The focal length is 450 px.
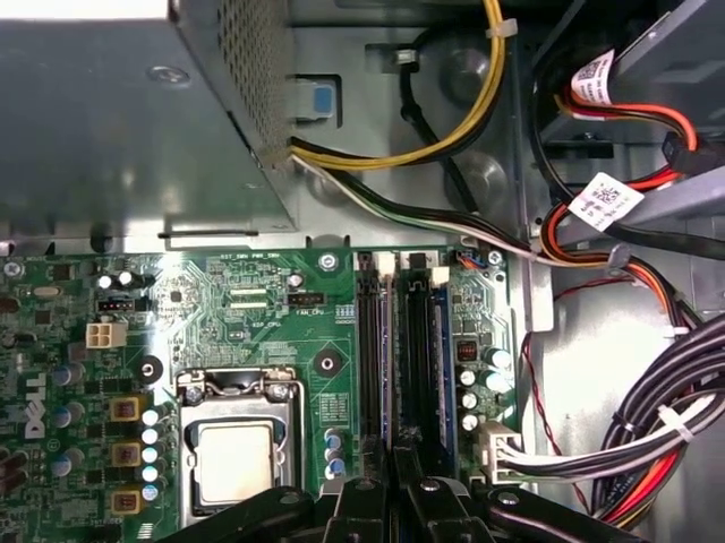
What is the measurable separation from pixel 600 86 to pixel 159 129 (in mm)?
132

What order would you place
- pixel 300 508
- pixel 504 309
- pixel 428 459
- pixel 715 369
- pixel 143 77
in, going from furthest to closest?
pixel 504 309 → pixel 428 459 → pixel 715 369 → pixel 300 508 → pixel 143 77

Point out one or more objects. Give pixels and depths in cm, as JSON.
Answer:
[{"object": "socket", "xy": [231, 451], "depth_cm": 18.0}]

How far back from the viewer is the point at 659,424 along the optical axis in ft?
0.470

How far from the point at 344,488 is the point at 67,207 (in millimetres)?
125

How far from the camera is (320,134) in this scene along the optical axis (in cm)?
20.9

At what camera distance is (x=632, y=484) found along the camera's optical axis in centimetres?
14.2

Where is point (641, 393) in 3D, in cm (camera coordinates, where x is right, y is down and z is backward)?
(9.4, 3.9, -14.9)

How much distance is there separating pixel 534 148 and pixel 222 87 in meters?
0.106

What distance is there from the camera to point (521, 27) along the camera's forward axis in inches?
8.28

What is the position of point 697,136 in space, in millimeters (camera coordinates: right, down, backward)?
(95, -40, -126)

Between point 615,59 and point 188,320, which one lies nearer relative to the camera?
point 615,59

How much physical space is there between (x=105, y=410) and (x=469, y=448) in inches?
5.90

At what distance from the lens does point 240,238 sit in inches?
7.74

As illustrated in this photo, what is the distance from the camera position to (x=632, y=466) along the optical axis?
13.9 cm

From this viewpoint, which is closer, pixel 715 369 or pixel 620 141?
pixel 715 369

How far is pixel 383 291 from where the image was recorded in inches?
7.18

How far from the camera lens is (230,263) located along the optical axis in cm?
19.2
